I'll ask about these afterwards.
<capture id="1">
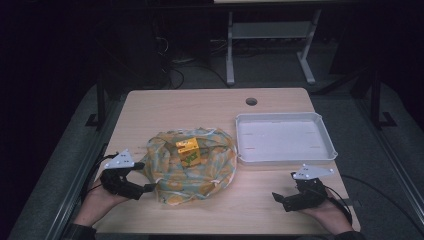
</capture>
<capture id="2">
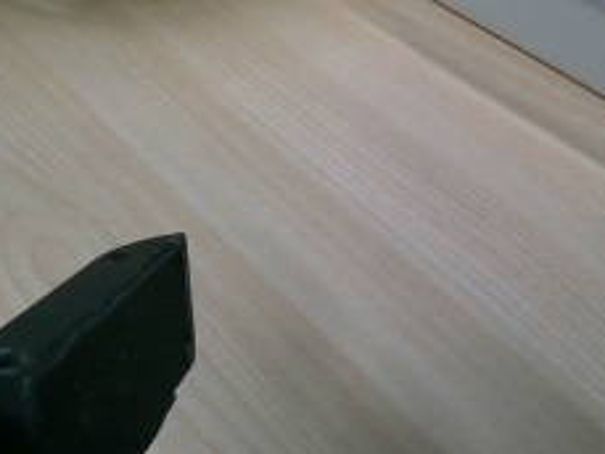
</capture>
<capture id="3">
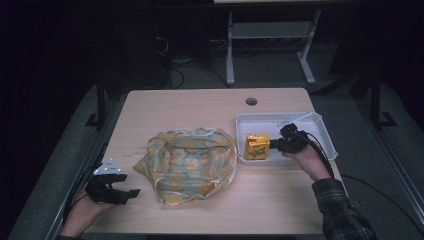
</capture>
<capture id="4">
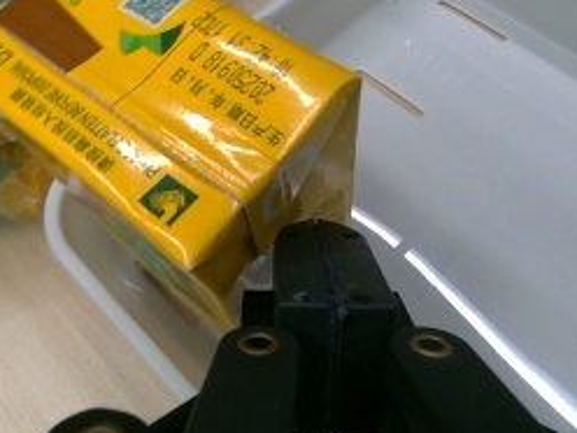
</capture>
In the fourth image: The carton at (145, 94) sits 10.5 centimeters from the camera.
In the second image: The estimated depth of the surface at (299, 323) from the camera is 14.2 centimeters.
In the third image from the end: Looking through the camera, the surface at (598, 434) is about 11.5 centimeters away.
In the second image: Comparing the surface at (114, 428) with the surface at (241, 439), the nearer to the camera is the surface at (114, 428).
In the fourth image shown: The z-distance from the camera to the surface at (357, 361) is 7.6 centimeters.
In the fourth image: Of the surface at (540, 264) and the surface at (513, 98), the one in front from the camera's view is the surface at (540, 264).
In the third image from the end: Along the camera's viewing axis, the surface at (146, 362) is 8.2 centimeters out.
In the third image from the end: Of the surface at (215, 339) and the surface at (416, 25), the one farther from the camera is the surface at (416, 25).
